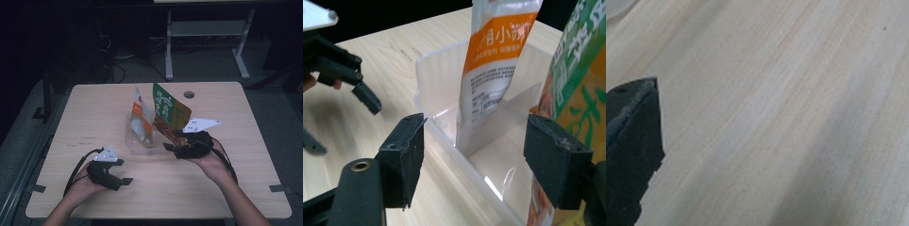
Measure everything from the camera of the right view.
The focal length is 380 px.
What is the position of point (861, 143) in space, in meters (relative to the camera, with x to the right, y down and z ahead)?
(0.038, 0.011, 0.141)

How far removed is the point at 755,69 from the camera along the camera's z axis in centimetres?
14.8

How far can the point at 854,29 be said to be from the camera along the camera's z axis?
0.525 ft

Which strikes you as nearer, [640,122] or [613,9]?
[640,122]

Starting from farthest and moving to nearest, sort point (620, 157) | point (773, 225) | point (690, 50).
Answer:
point (690, 50)
point (773, 225)
point (620, 157)

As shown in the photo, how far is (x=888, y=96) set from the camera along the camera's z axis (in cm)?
14.9

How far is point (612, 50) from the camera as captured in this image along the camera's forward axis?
14.4 centimetres

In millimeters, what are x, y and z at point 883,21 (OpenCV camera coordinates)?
(55, -40, 163)

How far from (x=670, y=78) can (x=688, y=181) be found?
0.127 feet

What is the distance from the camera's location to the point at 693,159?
132 millimetres

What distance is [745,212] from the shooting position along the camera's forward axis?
0.419 ft

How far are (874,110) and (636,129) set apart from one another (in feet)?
0.326

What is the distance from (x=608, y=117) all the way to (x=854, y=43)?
0.377 ft

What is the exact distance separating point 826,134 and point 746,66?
4.0 cm

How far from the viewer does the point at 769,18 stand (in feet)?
0.517

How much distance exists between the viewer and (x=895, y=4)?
0.550ft

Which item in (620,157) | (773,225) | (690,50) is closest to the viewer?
(620,157)

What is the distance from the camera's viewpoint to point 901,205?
134 mm

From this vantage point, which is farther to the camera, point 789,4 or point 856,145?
point 789,4

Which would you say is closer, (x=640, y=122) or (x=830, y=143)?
(x=640, y=122)

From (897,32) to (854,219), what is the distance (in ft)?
0.268

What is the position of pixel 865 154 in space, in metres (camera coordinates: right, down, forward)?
(0.039, 0.015, 0.139)

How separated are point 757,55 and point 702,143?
0.135 ft
